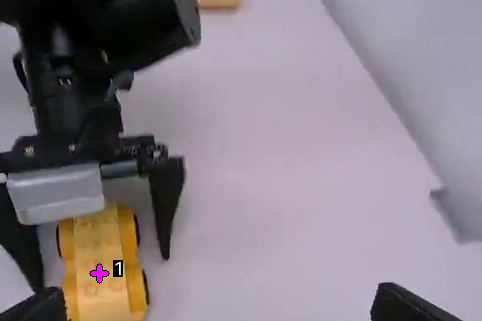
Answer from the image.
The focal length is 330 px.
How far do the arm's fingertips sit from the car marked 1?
About 15.8 cm.

